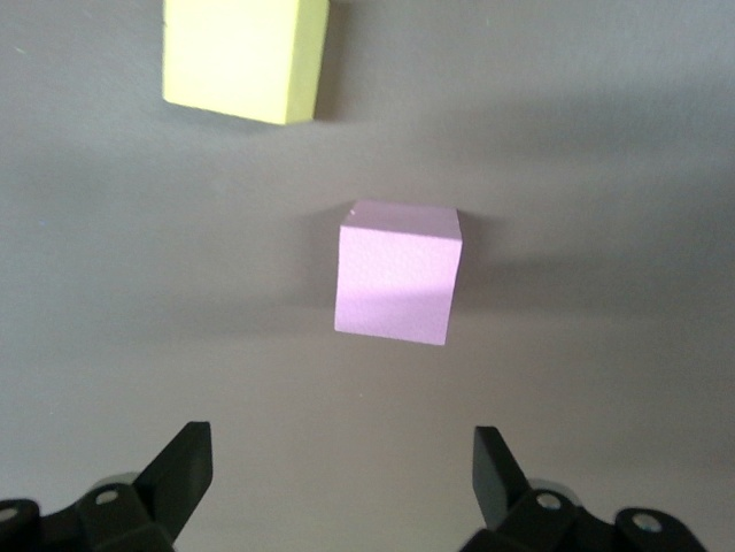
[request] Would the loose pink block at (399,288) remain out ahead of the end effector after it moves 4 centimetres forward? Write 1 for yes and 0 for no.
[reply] 1
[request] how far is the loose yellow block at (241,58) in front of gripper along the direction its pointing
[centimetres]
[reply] Around 4.7 centimetres forward.
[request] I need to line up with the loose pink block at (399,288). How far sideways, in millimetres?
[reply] 24 millimetres right.
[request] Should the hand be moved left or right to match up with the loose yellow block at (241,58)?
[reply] Left!
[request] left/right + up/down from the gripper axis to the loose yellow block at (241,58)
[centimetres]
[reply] Move 4.7 centimetres left and 15.8 centimetres up.
